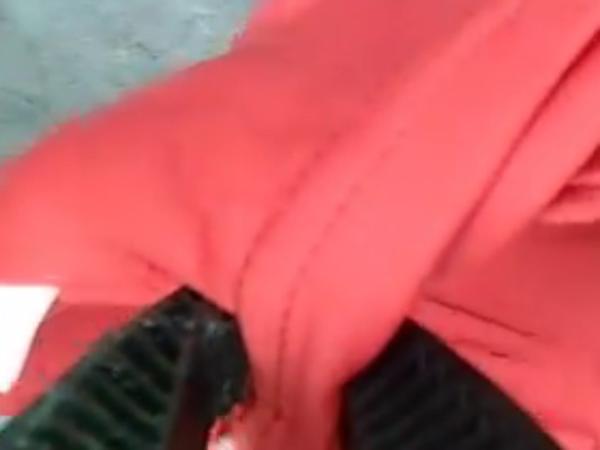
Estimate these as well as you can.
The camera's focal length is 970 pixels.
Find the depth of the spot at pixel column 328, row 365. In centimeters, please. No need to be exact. About 12 centimeters from the camera.
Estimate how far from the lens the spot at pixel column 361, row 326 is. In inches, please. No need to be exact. Somewhere near 5 inches.
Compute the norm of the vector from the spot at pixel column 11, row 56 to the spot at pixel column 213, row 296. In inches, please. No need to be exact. Straight line: 5 inches.
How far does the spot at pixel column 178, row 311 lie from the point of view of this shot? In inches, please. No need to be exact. Maybe 5 inches.
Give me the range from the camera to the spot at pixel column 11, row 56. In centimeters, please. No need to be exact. Roughly 22 centimeters from the viewpoint.
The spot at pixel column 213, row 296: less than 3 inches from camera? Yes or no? no
